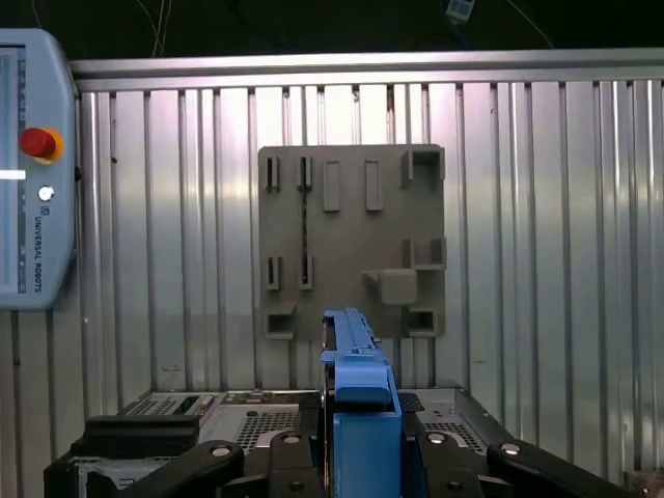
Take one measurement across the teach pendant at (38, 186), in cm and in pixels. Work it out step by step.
True size ~ 29.0 cm
Endpoints: (38, 30), (38, 308)
Size in the image = 308 - 30 = 278 px
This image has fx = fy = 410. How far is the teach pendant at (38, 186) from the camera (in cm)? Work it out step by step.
Depth = focal length * true size / size in the image = 410 * 29.0 / 278 = 42.8 cm
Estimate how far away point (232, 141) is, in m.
0.470
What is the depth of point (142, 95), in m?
0.469
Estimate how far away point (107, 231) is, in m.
0.470
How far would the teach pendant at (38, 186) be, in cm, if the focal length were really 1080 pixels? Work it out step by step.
Depth = focal length * true size / size in the image = 1080 * 29.0 / 278 = 112.7 cm
